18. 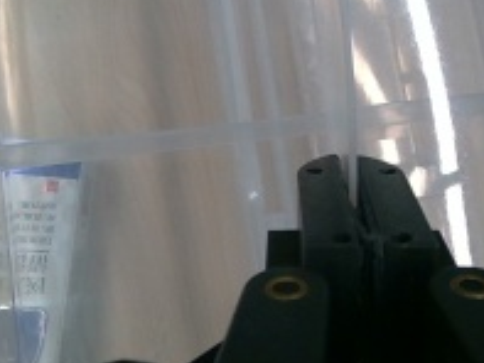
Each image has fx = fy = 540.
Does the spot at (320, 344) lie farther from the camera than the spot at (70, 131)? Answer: no
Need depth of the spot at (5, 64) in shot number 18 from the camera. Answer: about 0.262 metres
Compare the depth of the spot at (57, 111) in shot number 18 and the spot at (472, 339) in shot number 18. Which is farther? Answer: the spot at (57, 111) in shot number 18
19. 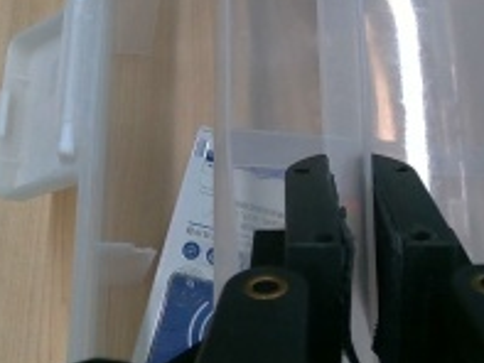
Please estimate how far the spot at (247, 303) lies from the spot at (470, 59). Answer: about 0.149 metres
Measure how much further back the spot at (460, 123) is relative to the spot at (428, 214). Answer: about 0.095 metres
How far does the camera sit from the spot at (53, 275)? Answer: about 0.255 metres
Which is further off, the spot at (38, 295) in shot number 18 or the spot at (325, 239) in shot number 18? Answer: the spot at (38, 295) in shot number 18
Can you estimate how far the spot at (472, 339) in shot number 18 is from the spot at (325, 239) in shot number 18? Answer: about 0.027 metres
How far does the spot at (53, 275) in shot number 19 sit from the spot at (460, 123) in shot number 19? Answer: about 0.189 metres
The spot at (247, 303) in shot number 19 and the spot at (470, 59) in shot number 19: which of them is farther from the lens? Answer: the spot at (470, 59) in shot number 19
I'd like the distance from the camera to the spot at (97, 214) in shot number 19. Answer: about 0.173 metres
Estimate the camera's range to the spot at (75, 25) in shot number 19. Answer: about 0.186 metres
